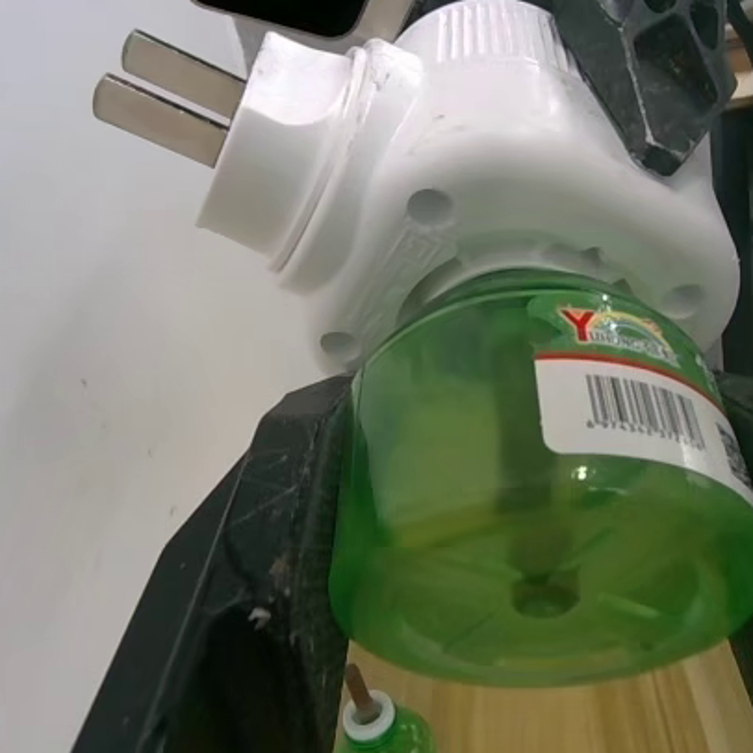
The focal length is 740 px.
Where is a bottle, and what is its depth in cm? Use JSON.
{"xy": [555, 509], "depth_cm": 6.1}
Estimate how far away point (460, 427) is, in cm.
6.7
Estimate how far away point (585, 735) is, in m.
0.328
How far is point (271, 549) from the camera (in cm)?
6.2
